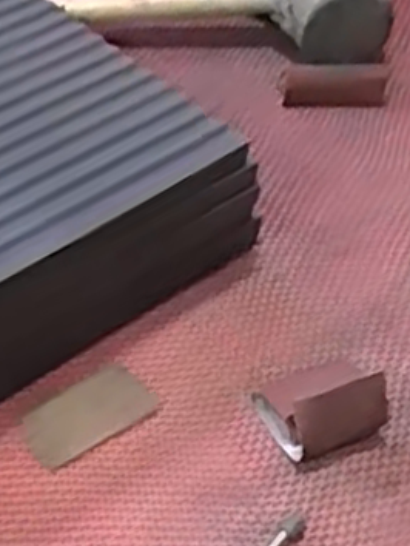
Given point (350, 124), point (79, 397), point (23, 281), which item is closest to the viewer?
point (23, 281)

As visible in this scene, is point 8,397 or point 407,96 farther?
point 407,96

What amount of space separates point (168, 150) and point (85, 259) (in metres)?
0.089

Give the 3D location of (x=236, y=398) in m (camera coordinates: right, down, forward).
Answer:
(0.018, 0.070, 0.542)

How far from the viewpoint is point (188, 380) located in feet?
1.812

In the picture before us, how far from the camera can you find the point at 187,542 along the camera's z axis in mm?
479

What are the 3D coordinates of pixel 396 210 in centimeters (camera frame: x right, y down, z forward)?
(12.9, -4.1, 67.7)

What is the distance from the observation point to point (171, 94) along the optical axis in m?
0.587

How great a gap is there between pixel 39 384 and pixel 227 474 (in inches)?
4.53

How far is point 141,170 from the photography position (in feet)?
1.763

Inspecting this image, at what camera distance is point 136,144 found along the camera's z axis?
0.552 m

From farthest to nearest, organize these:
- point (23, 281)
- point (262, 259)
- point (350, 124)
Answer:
point (350, 124) → point (262, 259) → point (23, 281)

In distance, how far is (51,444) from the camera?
19.93 inches

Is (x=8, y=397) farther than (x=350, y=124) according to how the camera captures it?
No

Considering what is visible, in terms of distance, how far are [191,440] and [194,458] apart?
0.040ft

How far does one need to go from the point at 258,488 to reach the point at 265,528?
24mm

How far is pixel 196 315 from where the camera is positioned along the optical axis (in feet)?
1.951

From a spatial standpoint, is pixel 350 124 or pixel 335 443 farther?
pixel 350 124

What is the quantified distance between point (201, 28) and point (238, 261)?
0.815 ft

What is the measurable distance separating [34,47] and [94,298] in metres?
0.173

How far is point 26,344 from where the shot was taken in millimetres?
509

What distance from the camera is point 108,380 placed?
0.542 metres

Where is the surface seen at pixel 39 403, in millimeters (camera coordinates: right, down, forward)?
(-91, 71, 525)
